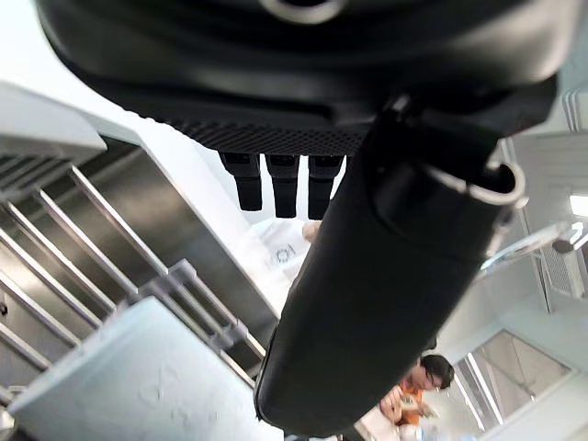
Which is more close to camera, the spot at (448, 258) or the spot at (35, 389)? the spot at (448, 258)
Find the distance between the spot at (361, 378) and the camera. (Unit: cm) about 6.4 centimeters
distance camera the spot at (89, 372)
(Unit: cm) about 11.1 centimeters
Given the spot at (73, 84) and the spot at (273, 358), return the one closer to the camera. the spot at (273, 358)
